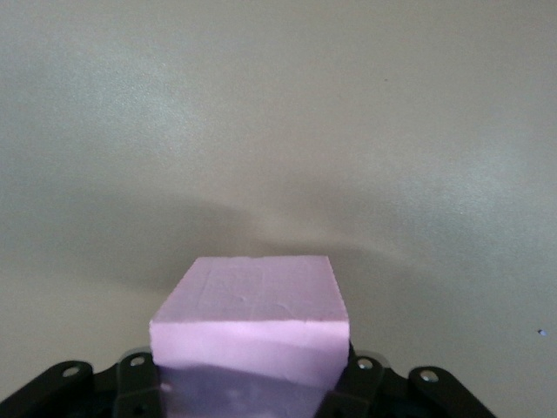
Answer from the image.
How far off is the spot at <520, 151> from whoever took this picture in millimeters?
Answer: Roughly 228 millimeters from the viewpoint.
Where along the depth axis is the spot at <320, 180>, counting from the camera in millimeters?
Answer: The camera is 230 millimeters from the spot at <320, 180>.
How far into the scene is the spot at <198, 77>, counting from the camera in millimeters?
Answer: Estimated at 219 millimeters.
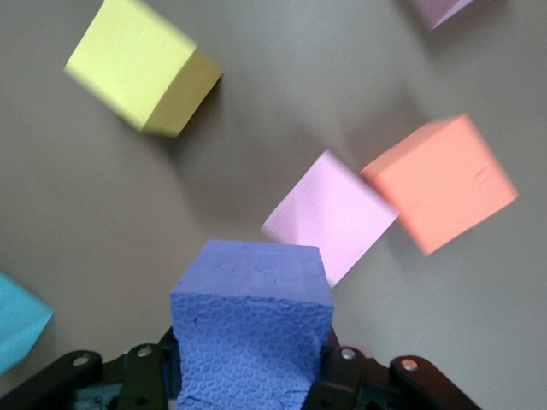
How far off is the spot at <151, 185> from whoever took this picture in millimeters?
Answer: Roughly 278 millimeters from the viewpoint.
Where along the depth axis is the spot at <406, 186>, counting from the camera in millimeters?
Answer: The camera is 197 millimeters from the spot at <406, 186>.
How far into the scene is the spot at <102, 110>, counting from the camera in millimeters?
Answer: Estimated at 272 millimeters.
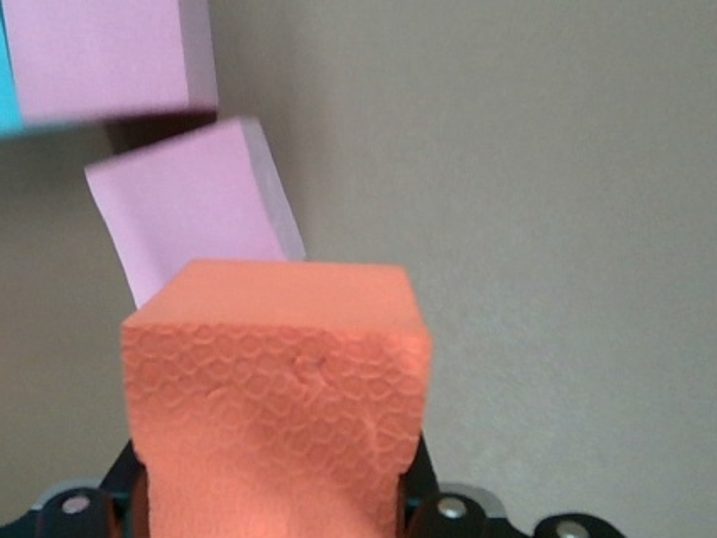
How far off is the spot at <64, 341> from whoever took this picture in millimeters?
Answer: Roughly 299 millimeters from the viewpoint.
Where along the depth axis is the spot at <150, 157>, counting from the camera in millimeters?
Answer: The camera is 223 millimeters from the spot at <150, 157>.
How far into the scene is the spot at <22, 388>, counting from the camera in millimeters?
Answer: Estimated at 303 millimeters.
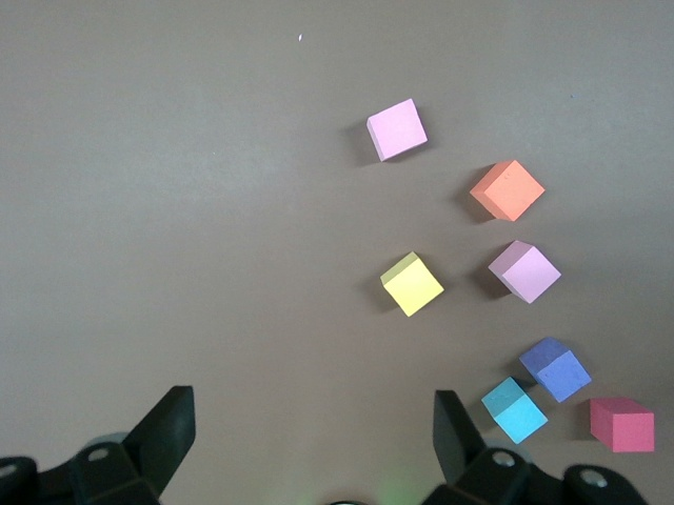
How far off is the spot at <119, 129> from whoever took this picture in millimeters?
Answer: Roughly 601 millimeters from the viewpoint.
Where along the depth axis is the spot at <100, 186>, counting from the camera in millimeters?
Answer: The camera is 615 millimeters from the spot at <100, 186>.
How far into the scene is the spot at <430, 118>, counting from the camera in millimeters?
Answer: Estimated at 597 millimeters.
